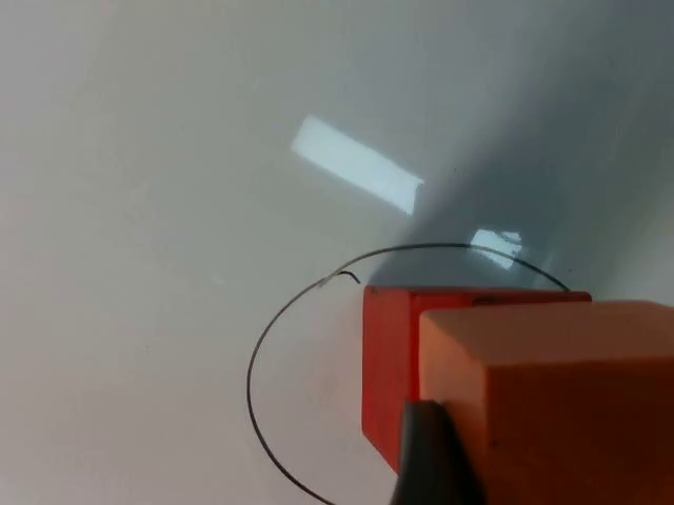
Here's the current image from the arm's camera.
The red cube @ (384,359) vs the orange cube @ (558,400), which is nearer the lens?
The orange cube.
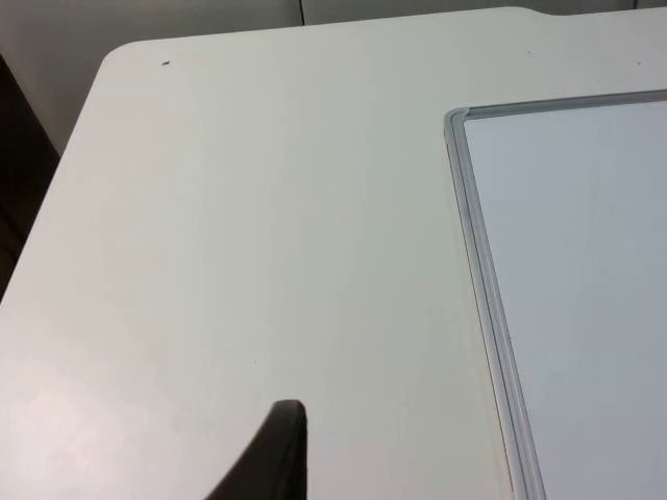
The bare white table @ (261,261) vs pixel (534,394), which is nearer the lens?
Pixel (534,394).
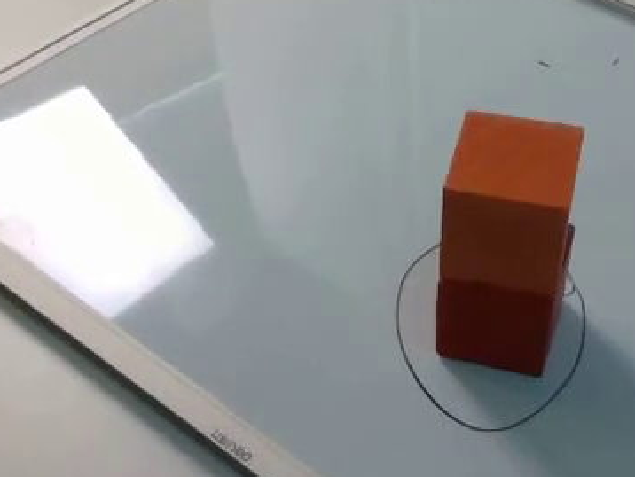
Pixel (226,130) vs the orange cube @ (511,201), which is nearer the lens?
The orange cube @ (511,201).
